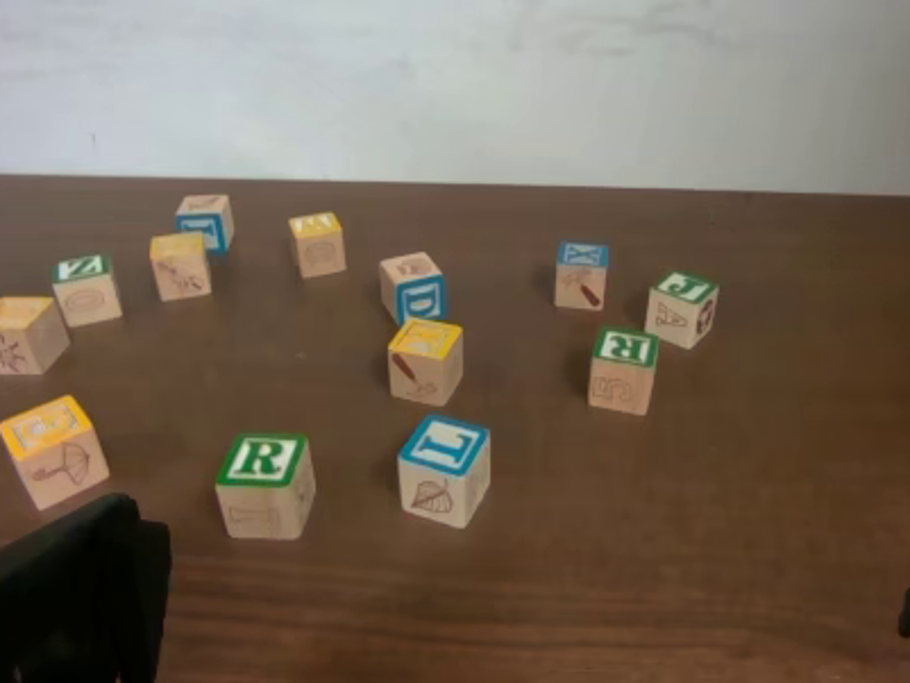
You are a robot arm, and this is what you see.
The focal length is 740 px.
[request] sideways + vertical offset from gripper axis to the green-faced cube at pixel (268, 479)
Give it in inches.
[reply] Move the gripper 3.8in left and 5.0in down.
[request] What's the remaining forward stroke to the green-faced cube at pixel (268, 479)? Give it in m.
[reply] Approximately 0.160m.
